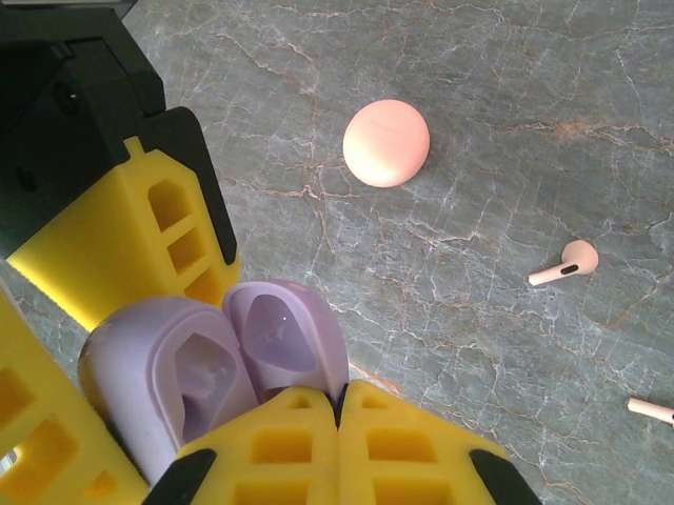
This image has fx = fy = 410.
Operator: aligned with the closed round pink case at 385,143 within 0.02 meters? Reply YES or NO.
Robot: NO
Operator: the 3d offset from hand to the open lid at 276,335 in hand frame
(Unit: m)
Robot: left 0.013; up 0.021; back 0.001
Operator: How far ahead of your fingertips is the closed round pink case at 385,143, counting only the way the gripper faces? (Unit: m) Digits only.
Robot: 0.159
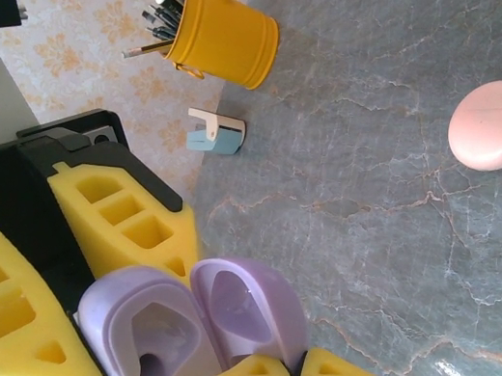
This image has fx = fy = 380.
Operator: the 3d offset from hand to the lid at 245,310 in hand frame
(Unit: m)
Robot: left 0.012; up 0.019; back 0.000
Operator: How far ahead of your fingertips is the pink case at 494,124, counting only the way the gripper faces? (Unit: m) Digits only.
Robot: 0.137
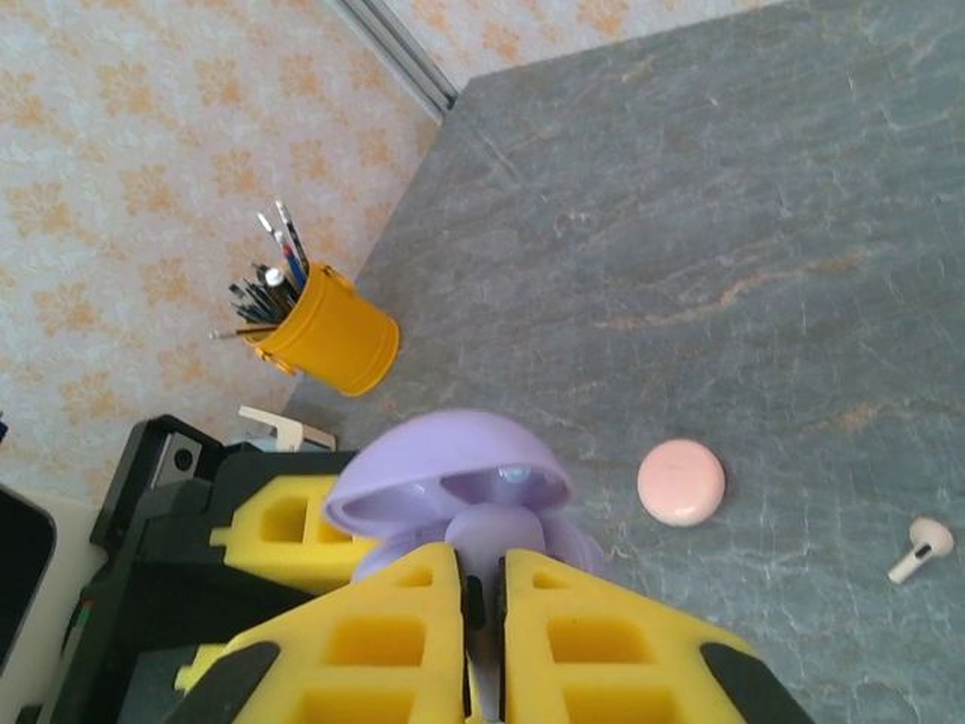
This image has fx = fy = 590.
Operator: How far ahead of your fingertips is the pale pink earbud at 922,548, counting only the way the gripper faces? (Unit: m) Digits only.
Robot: 0.126
